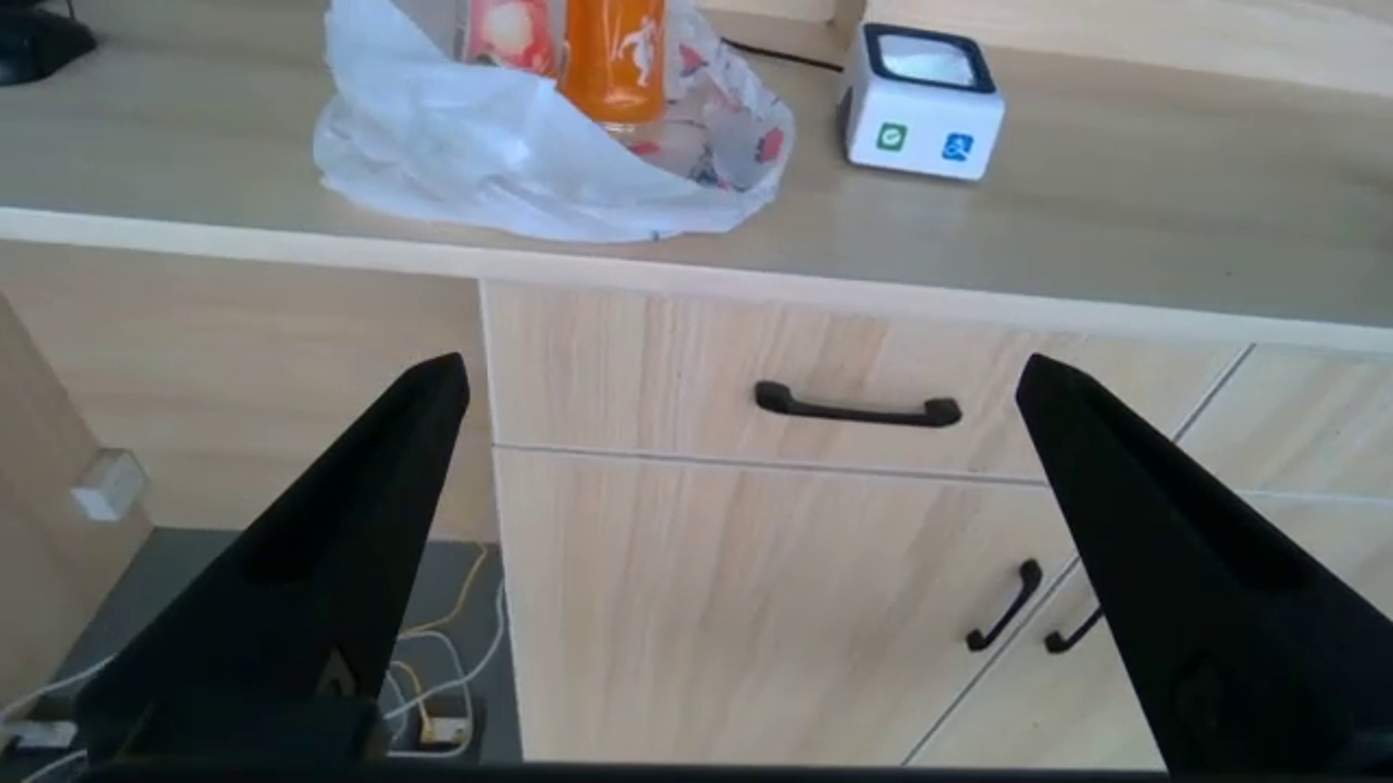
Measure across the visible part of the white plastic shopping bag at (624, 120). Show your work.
Actual size ~ 28.1 cm
Edge pixels: (321, 120), (793, 120)
Size in pixels = 793 - 321 = 472 px
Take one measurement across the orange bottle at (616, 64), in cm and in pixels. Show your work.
Actual size ~ 5.8 cm
Edge pixels: (569, 64), (662, 64)
Size in pixels = 662 - 569 = 93 px
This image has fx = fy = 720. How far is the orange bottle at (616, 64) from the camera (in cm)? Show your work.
Depth = focal length * actual size / size in pixels = 720 * 5.8 / 93 = 44.9 cm
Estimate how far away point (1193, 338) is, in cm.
42.1
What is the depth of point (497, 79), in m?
0.292
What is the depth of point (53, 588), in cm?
102.7
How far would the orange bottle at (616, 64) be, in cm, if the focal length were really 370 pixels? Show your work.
Depth = focal length * actual size / size in pixels = 370 * 5.8 / 93 = 23.1 cm
